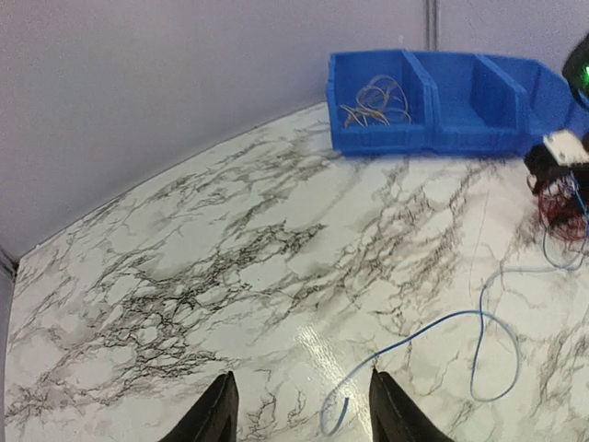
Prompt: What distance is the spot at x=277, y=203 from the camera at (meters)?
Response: 0.439

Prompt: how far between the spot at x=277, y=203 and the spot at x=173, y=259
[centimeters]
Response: 16.5

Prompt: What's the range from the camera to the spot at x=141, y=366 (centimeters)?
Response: 29.1

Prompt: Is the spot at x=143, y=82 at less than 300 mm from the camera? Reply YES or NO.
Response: NO

